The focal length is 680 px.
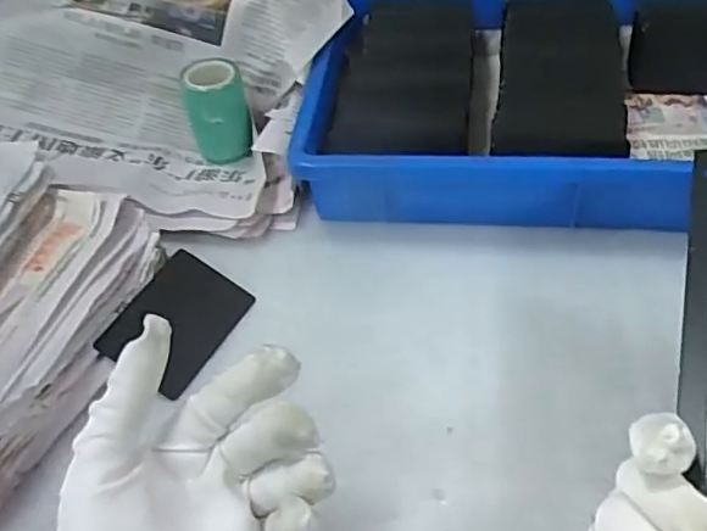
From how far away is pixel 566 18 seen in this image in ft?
1.751

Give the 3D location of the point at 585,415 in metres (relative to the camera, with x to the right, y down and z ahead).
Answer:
(0.125, 0.081, 0.365)

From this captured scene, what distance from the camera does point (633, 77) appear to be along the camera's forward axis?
21.64 inches

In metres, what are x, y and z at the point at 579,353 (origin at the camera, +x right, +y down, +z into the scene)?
(0.129, 0.050, 0.388)

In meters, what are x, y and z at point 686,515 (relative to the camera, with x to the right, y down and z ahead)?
(0.118, 0.089, 0.241)

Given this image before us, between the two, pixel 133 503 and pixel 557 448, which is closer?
pixel 133 503

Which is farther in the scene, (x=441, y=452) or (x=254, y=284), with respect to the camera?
(x=254, y=284)

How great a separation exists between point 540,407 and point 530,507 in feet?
0.186

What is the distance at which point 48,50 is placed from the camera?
0.508 metres

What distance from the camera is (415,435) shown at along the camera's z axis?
0.362 meters

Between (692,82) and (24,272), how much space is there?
500 mm

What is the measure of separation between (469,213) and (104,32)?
0.302 metres

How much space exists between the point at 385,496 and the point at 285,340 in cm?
10.9

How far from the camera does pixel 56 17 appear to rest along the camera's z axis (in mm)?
502

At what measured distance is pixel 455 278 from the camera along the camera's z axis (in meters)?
0.426

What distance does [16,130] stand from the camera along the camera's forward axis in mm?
488

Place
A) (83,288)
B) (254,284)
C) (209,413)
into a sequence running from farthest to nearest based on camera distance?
(254,284)
(83,288)
(209,413)

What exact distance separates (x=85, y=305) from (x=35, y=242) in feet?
0.159

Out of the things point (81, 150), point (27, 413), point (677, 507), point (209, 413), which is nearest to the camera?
point (677, 507)

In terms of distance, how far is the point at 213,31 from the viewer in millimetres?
505

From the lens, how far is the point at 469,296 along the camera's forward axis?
1.368 ft

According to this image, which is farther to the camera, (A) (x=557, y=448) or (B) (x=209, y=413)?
(A) (x=557, y=448)

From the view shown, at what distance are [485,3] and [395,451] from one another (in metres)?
0.386
